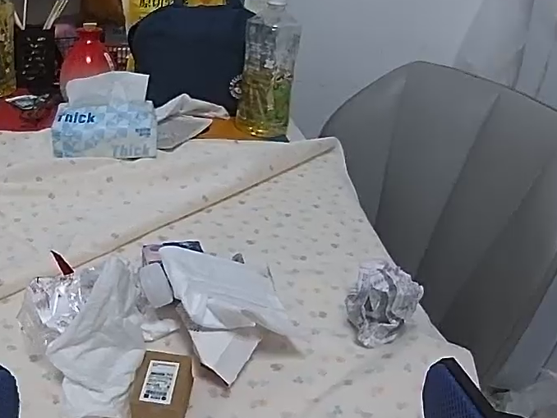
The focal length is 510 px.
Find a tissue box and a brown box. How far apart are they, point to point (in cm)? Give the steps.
Tissue box: at (97, 130), depth ≈ 62.1 cm
Brown box: at (161, 386), depth ≈ 29.8 cm
Gap across the image ≈ 24.9 cm
Depth gap = 62.1 - 29.8 = 32.3 cm
Total distance = √(gap across the image² + depth gap²) = √(24.9² + 32.3²) = 40.8 cm
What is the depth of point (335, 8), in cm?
110.6
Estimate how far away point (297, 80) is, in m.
1.188
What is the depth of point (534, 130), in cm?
63.1
